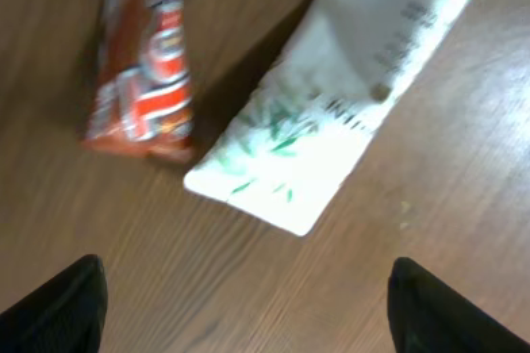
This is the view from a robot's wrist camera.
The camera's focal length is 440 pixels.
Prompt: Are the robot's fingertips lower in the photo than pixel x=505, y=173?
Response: Yes.

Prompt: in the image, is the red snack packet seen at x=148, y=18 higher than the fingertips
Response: Yes.

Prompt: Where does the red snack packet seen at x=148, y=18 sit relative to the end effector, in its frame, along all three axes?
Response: For the jaws to reach the red snack packet seen at x=148, y=18, they need to travel 4.4 centimeters to the left, 3.1 centimeters up and 12.3 centimeters forward.

